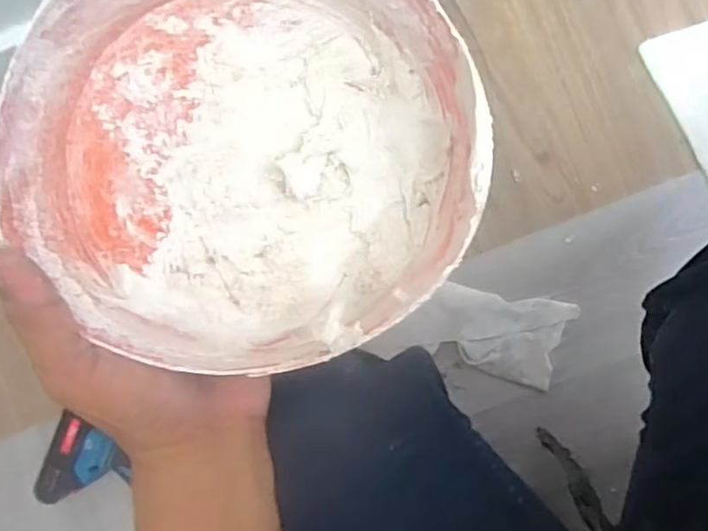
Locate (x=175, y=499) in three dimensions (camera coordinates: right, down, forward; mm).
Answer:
(-79, 105, 304)

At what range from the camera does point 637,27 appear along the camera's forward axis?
2.071 ft

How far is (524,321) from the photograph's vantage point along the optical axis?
65.2cm

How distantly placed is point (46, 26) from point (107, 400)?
6.45 inches

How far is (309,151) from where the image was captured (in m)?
0.330

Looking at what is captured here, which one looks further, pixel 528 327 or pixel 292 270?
pixel 528 327

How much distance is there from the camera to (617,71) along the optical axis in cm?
64.0

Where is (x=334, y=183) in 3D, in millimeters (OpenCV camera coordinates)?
(-9, -42, 340)

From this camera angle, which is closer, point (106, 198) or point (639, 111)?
point (106, 198)

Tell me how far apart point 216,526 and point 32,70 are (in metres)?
0.221

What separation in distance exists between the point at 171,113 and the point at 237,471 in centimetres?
18.0

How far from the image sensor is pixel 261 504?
0.330m

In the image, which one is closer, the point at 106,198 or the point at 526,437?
the point at 106,198

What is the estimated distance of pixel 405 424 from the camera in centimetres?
37.8

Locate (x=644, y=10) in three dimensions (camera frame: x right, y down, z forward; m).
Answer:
(0.287, -0.252, 0.630)

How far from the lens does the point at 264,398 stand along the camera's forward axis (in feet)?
1.106

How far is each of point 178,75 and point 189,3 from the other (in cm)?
3.7

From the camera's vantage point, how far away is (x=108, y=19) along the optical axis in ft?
1.057

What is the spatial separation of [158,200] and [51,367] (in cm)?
9.9

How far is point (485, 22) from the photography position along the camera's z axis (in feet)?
2.200

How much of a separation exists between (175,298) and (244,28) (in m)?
0.142
